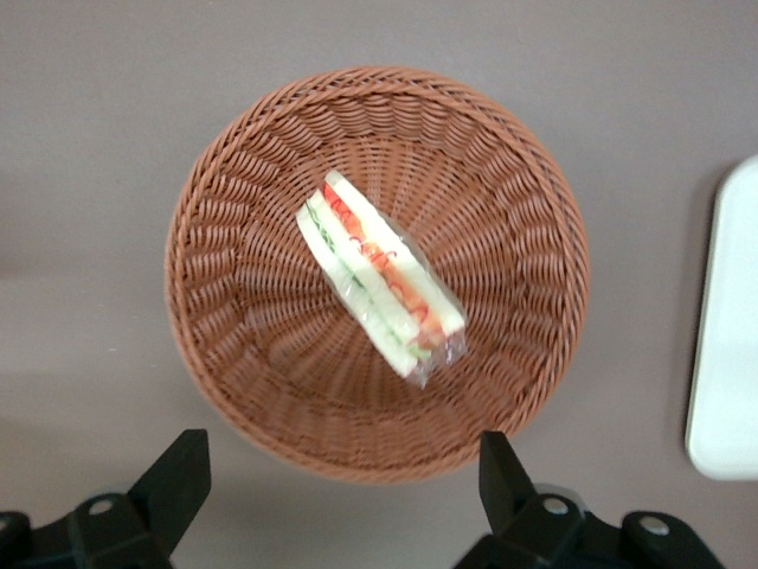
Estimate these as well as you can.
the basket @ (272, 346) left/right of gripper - Left.
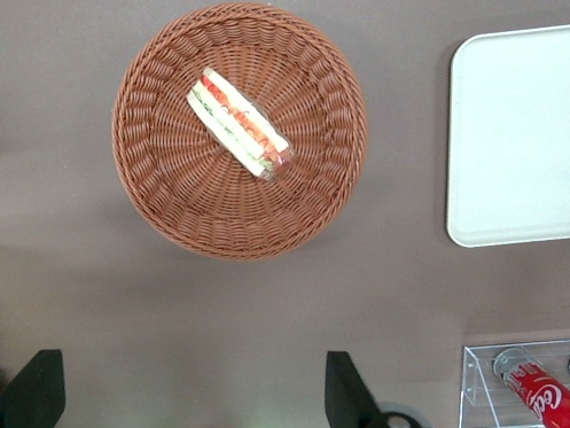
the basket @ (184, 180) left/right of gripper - Left.
